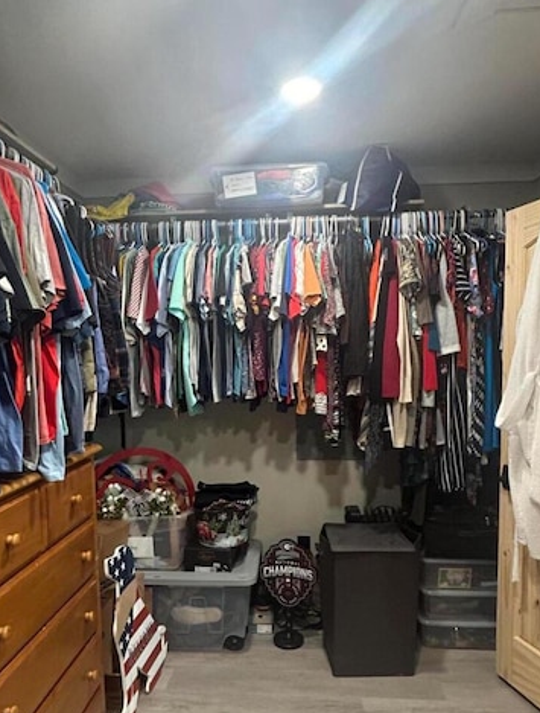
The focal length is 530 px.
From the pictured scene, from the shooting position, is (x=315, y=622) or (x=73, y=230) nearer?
(x=73, y=230)

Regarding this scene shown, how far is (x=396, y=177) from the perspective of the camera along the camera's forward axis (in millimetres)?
2697

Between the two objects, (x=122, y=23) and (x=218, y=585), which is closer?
(x=122, y=23)

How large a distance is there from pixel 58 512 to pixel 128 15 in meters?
1.49

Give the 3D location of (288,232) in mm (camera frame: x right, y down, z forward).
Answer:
(81, -583, 2643)

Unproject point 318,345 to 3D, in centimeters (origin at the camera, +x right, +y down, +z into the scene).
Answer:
(21, -4, 239)

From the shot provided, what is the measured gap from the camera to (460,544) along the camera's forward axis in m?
2.48

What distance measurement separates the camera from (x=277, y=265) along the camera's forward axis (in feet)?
7.93

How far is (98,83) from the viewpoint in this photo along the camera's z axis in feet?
6.85

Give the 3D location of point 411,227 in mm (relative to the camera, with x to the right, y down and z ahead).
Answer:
(667, -595, 2626)

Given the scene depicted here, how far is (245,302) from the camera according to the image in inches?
96.1

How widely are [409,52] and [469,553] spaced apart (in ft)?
6.88

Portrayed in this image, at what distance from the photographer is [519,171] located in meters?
3.07

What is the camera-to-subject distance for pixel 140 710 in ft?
6.33

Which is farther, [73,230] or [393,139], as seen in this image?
[393,139]

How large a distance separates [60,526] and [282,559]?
1417 millimetres

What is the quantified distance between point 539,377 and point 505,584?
91cm

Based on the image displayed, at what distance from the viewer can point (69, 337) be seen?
150 cm

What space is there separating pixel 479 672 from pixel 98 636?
164cm

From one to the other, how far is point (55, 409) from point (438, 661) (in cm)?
202

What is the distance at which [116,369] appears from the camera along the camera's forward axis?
2.00 metres
